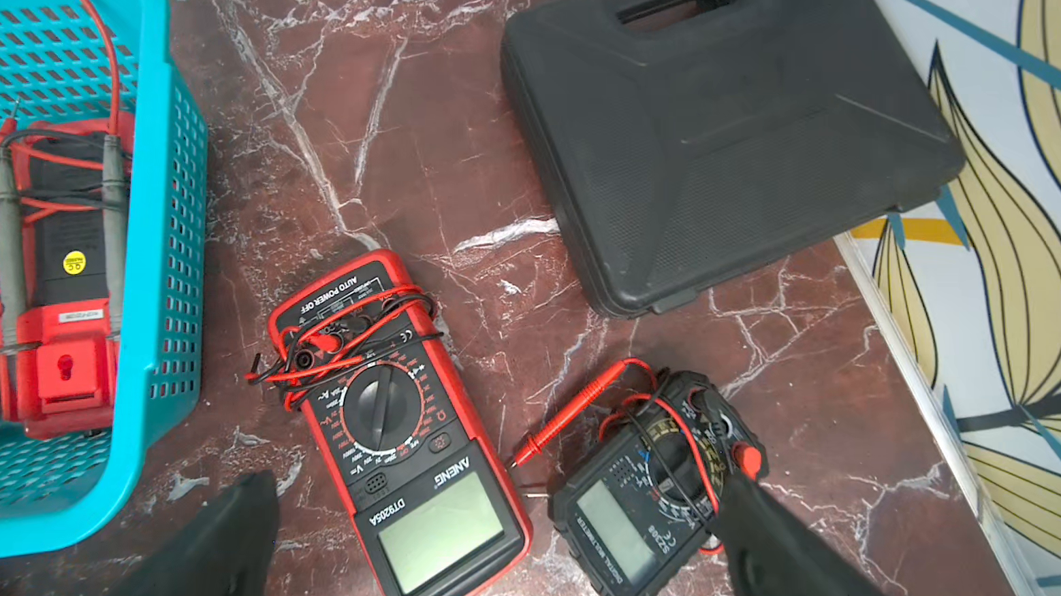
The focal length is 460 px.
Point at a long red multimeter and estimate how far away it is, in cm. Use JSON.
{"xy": [430, 500], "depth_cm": 25.6}
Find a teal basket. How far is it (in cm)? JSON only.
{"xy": [8, 497], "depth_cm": 20.5}
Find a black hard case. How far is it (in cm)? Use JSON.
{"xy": [730, 134], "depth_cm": 26.9}
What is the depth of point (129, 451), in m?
0.193
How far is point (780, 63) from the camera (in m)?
0.279
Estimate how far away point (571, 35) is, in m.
0.282
